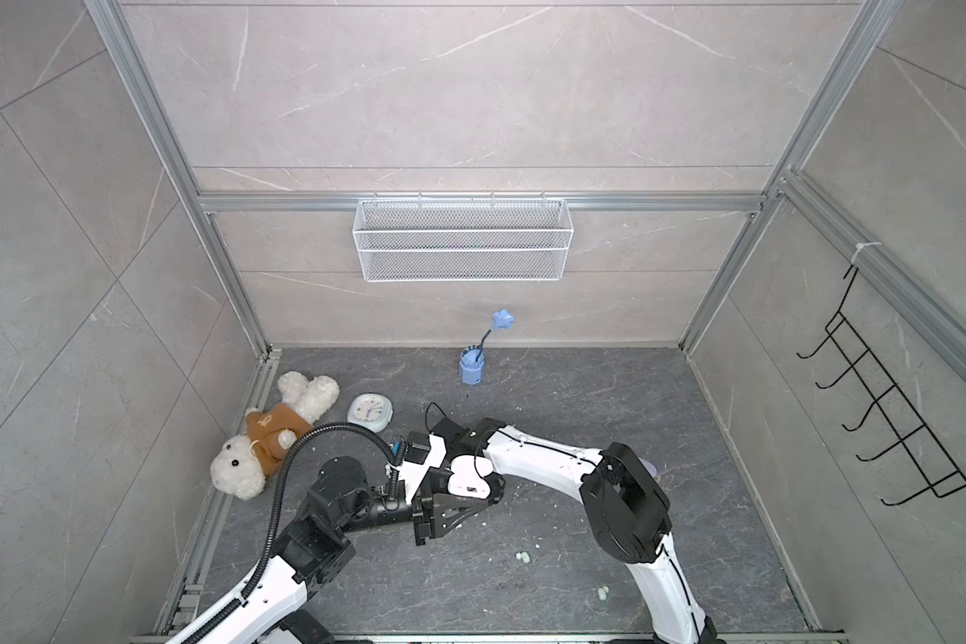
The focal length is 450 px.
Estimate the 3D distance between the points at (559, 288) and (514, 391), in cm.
28.4
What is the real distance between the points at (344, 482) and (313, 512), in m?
0.077
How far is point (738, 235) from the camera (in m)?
1.013
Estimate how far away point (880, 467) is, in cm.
72.3
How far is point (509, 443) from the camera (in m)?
0.662
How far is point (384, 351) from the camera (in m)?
1.224
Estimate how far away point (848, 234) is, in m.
0.738
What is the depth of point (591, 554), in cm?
87.4
